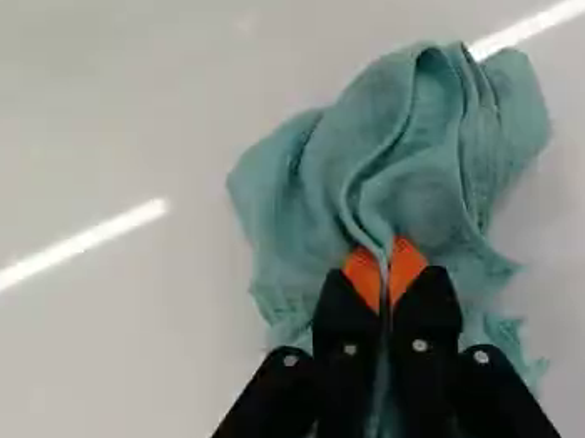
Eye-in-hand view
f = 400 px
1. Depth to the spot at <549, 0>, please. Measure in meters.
It's about 0.202 meters away.
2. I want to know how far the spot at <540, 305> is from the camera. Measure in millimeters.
It's about 189 millimeters away.
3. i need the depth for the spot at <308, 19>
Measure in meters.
0.251 meters from the camera.
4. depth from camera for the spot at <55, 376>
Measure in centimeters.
27.4 centimeters from the camera.
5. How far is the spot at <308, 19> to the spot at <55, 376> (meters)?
roughly 0.262 meters
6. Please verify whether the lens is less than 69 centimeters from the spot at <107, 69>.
yes
